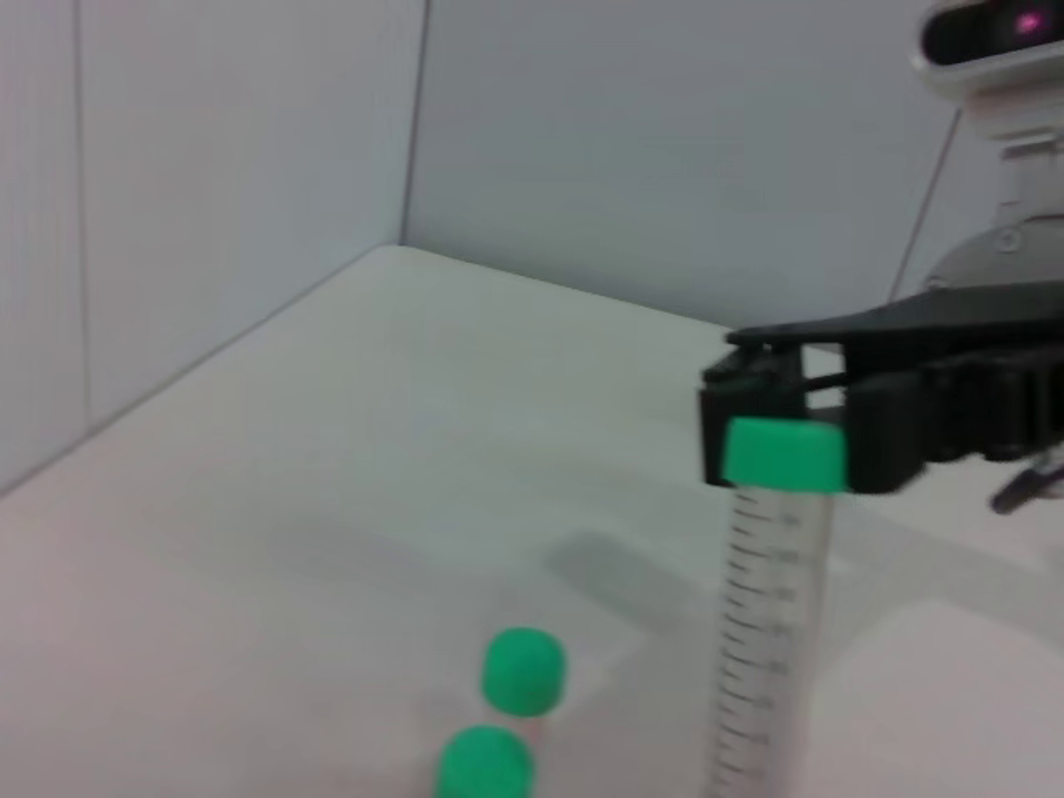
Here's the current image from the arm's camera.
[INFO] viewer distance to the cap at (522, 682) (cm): 24
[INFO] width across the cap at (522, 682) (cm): 2
